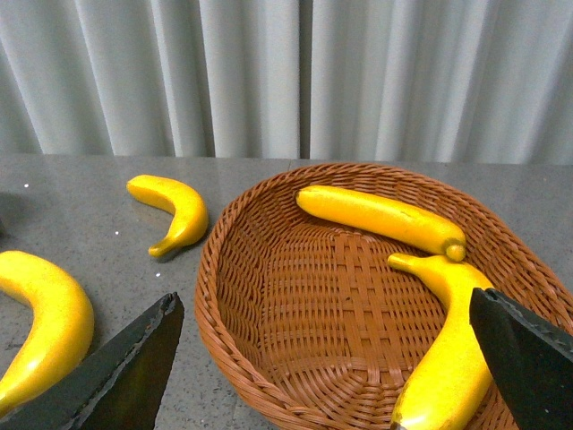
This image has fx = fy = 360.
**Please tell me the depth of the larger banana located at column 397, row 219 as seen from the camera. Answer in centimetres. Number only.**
36.1

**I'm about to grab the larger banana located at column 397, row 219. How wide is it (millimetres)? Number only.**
38

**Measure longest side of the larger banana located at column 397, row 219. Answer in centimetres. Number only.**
17.5

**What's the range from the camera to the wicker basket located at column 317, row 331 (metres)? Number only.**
0.280

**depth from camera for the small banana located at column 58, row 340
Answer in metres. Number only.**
0.243

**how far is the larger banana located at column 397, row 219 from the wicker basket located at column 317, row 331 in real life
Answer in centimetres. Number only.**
14.8

